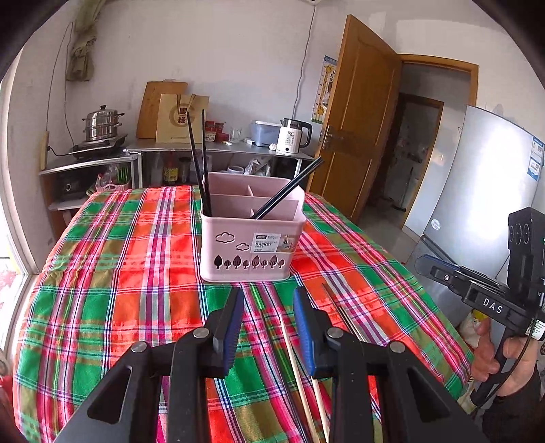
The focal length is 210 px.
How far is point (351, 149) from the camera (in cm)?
146.1
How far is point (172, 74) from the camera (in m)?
1.028
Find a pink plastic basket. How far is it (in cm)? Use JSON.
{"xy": [241, 248], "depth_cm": 29.1}
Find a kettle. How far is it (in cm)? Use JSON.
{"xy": [290, 136], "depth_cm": 119.7}
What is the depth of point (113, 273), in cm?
26.0
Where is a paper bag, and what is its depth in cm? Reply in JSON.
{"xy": [173, 130], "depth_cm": 106.3}
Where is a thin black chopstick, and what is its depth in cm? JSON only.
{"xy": [311, 168], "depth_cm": 23.9}
